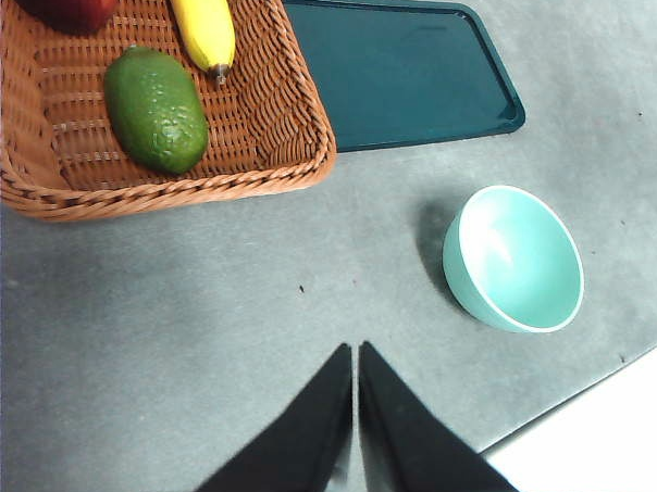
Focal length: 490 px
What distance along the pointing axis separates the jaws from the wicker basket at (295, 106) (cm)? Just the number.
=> 25.0
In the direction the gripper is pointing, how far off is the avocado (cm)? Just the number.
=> 19.0
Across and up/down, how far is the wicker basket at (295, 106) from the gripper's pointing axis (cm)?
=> left by 4.4, up by 3.7
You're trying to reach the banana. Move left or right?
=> left
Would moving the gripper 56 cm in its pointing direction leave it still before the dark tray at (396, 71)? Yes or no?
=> no
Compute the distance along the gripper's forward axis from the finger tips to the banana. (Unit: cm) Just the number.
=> 27.1
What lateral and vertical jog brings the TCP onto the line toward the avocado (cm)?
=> left by 11.6, up by 4.1
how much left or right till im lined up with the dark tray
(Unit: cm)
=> right by 3.8
